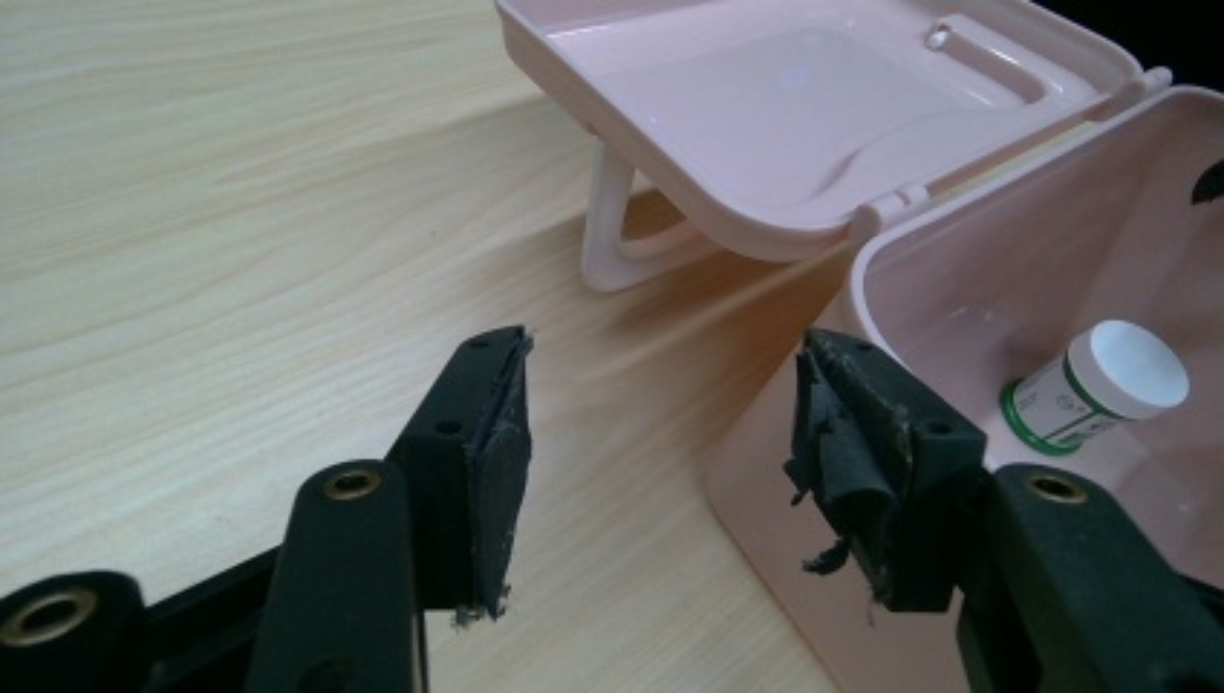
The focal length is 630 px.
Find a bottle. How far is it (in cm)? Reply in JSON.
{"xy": [1098, 391], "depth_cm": 24.7}
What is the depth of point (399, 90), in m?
0.335
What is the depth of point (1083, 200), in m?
0.255
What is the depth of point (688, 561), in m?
0.231
